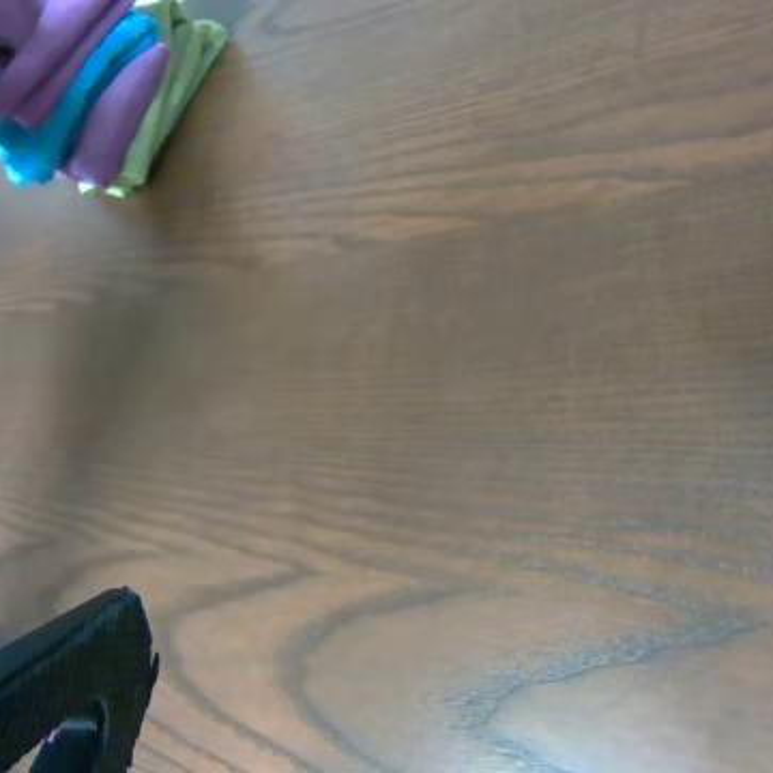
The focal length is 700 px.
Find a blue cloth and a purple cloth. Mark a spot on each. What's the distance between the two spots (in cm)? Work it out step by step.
Blue cloth: pixel (33, 151), depth ~ 53.6 cm
Purple cloth: pixel (123, 104), depth ~ 53.6 cm
Difference in the image plane ~ 7.9 cm
Depth difference = 53.6 - 53.6 = 0.0 cm
Straight-line distance = sqrt(difference in the image plane**2 + depth difference**2) = sqrt(7.9**2 + 0.0**2) = 7.9 cm
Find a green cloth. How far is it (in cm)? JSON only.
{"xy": [194, 35], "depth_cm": 58.1}
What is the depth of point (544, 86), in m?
0.370
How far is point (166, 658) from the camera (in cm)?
35.0
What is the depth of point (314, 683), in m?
0.299
